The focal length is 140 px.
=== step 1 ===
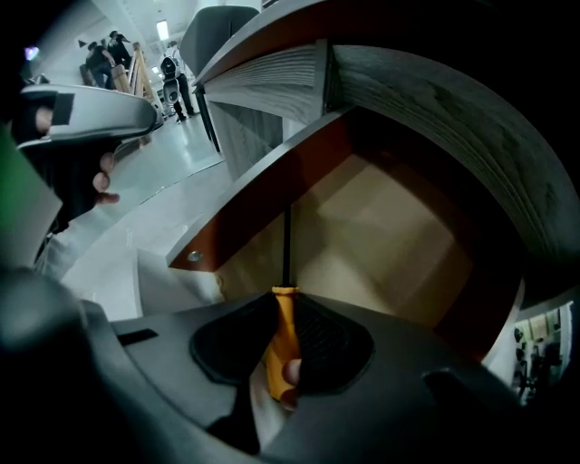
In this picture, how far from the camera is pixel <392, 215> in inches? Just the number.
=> 4.0
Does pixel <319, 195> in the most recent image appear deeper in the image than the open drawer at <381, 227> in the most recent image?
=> Yes
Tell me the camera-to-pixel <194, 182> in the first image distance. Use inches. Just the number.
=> 25.9
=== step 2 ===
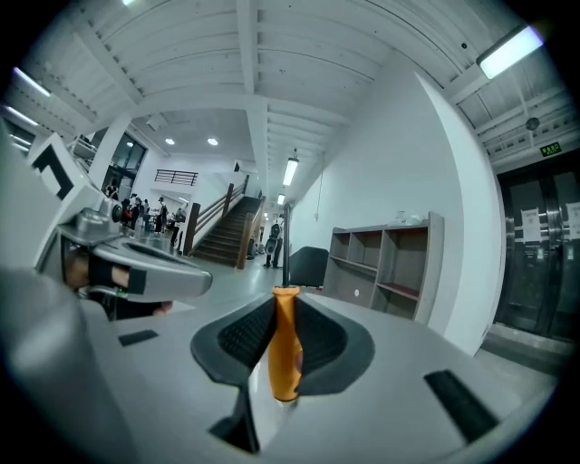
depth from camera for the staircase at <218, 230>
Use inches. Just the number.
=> 147.0
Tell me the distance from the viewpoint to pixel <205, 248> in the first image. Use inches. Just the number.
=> 4.1
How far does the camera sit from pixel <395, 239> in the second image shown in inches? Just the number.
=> 24.2
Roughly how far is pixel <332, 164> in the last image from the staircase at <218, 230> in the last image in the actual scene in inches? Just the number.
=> 137.5
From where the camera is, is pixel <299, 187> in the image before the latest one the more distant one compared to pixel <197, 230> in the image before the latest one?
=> Yes
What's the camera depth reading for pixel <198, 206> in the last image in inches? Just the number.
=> 112.5
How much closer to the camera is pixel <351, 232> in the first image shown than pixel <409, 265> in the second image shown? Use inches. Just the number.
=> 16.2
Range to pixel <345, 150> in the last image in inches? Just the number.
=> 56.1
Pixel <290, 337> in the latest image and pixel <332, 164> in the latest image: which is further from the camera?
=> pixel <332, 164> in the latest image
